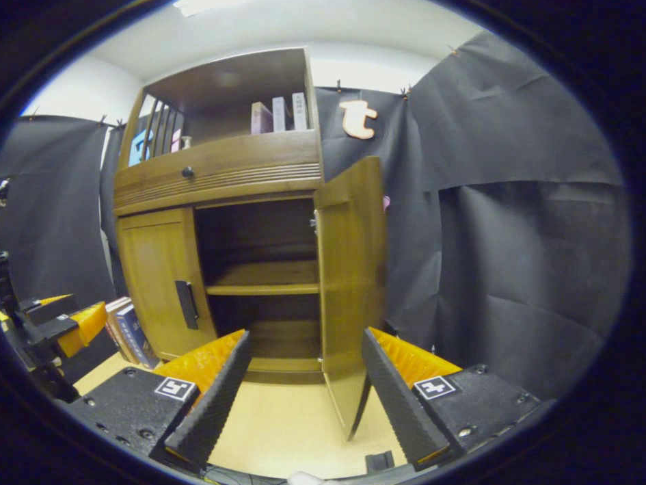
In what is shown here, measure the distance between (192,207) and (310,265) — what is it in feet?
1.29

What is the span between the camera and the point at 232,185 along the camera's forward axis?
1.365ft

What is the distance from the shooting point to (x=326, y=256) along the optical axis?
37.8 centimetres

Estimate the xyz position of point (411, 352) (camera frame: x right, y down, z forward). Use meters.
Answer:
(0.054, 0.072, 0.106)

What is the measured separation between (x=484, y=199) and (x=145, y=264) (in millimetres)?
1092

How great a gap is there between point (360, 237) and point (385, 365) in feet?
0.40

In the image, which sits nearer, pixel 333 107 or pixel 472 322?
pixel 472 322

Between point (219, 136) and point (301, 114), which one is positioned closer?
point (301, 114)

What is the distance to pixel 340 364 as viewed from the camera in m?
0.30

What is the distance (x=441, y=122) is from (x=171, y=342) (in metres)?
1.39

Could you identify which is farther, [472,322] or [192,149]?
[472,322]

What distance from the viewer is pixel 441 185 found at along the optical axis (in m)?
0.86

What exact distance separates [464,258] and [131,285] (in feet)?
3.90

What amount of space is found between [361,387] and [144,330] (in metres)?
0.65

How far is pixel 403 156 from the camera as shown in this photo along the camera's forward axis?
1020 mm

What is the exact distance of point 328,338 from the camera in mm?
407

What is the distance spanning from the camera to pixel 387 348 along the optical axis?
11.7 centimetres

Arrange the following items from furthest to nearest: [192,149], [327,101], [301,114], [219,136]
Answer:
[327,101], [219,136], [301,114], [192,149]

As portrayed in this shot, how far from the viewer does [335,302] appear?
1.065 ft

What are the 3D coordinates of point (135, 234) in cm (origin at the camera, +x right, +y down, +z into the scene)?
(-48.0, -2.7, 40.7)

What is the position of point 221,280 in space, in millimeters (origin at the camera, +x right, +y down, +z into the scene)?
(-275, 118, 539)

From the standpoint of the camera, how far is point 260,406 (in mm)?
418

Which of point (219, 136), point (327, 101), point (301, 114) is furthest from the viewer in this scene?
point (327, 101)
